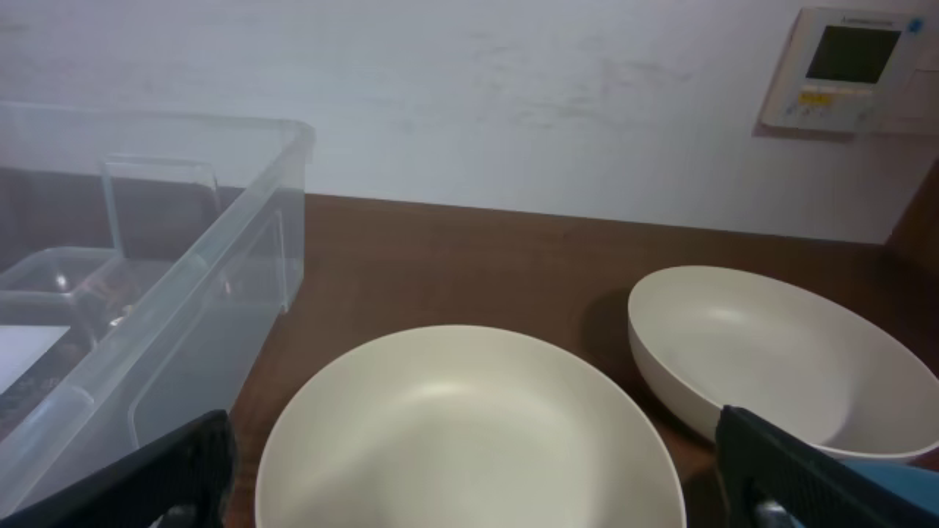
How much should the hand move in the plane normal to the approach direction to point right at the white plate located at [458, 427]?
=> 0.5 cm left, then 15.6 cm down
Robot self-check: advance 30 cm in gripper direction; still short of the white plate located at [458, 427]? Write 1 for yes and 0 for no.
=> 0
